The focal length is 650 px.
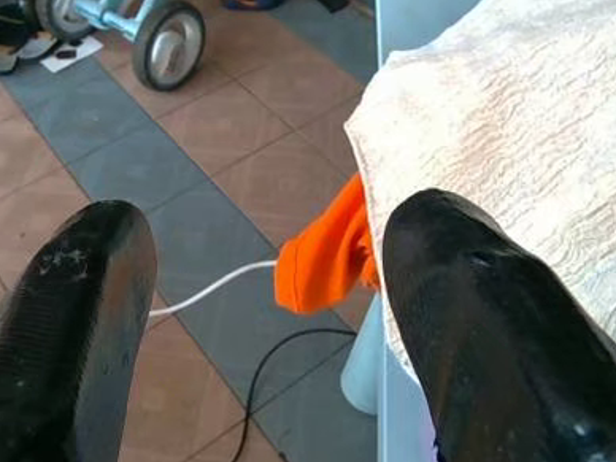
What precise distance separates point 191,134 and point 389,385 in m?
0.699

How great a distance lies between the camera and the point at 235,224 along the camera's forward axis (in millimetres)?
1023

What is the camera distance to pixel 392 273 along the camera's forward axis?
106mm

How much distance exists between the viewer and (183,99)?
46.52 inches

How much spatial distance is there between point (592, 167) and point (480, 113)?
57 mm

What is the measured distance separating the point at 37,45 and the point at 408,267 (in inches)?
52.60

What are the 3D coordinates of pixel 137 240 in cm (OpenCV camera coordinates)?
(-2.5, 0.1, 9.1)

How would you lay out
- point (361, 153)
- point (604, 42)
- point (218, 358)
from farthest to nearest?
point (218, 358)
point (361, 153)
point (604, 42)

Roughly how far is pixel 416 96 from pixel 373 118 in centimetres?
2.5

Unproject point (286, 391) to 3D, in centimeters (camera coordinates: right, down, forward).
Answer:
(-3.1, 21.6, 88.4)

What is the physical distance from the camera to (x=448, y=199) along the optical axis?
0.331ft

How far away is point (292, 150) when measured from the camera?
1.113 metres

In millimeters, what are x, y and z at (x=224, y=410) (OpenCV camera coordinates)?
(-113, 240, 867)

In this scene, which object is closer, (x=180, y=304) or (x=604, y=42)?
(x=604, y=42)

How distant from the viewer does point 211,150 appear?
1.111m

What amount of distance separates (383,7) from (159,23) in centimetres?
75.0

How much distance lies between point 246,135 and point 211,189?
13.3 cm

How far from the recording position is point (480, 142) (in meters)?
0.271

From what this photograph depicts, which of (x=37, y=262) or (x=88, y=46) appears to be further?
(x=88, y=46)

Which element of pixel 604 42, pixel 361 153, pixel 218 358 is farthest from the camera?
pixel 218 358

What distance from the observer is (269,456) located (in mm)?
842

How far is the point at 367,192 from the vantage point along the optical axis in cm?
30.7
